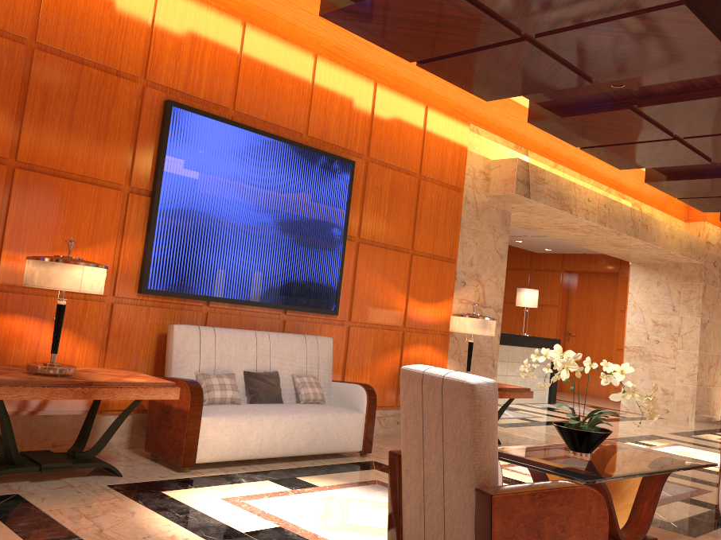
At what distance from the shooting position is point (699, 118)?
21.2ft

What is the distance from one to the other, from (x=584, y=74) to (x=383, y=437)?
12.5 feet

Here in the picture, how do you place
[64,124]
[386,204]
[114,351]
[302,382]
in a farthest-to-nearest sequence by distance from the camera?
[386,204]
[302,382]
[114,351]
[64,124]

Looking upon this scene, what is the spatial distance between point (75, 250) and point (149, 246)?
53cm

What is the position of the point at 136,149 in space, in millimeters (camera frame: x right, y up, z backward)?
(-1628, 879, -5064)

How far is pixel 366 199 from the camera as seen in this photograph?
6797 mm

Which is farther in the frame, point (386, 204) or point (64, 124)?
point (386, 204)

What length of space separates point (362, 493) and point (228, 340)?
1.55 meters

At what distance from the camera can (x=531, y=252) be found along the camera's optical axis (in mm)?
16386

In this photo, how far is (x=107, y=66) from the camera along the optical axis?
4.89 meters

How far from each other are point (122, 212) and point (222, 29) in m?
1.71

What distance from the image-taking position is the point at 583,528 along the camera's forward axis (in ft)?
8.80

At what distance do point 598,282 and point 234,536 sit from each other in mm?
13413

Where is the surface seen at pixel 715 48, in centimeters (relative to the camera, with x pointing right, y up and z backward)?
(249, 156, -495)

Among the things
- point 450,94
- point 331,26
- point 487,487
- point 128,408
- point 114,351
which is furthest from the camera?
point 450,94

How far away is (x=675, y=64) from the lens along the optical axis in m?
5.29

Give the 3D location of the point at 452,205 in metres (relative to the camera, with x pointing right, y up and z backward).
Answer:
(1.01, 0.71, -7.77)

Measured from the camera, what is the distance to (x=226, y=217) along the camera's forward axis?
558cm

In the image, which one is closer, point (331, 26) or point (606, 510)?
point (606, 510)

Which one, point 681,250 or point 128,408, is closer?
point 128,408

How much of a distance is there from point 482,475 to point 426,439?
33 cm

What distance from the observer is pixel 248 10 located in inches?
227

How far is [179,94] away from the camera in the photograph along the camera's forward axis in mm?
5325
